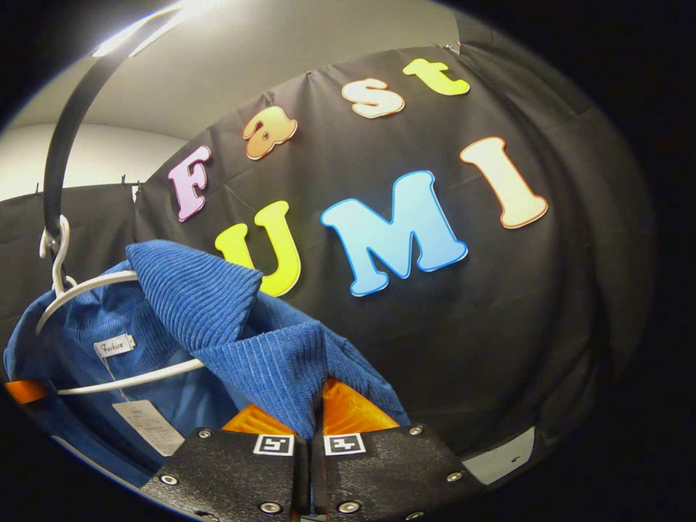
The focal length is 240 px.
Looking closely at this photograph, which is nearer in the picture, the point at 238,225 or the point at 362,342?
the point at 362,342

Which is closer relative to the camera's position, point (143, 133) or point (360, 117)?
point (360, 117)

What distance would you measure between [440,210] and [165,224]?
1068 millimetres

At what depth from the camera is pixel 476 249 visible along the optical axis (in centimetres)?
51.9

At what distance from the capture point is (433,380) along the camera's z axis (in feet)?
1.731

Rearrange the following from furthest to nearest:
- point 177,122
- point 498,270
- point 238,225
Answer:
1. point 177,122
2. point 238,225
3. point 498,270

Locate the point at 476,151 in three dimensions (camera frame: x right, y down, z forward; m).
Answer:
(0.371, -0.337, 0.500)

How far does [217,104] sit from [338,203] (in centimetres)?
229.2

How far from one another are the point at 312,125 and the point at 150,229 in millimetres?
887

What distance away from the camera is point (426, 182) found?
1.805ft

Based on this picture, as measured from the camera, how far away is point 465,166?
51.8cm

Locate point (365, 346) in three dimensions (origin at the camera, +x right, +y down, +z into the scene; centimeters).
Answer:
(5.3, 26.2, 59.0)

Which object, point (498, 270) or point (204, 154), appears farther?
point (204, 154)

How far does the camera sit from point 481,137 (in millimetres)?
490

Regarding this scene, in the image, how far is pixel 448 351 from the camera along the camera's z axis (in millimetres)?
525

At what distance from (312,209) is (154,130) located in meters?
2.433

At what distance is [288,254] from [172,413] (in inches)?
22.50

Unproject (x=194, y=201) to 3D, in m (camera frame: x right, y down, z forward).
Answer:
(-0.600, -0.278, 0.752)

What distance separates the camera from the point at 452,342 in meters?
0.525

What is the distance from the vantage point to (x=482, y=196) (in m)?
0.509

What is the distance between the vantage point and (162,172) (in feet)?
2.590

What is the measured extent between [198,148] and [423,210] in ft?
3.052

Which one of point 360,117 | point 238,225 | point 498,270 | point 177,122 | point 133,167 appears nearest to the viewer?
point 498,270
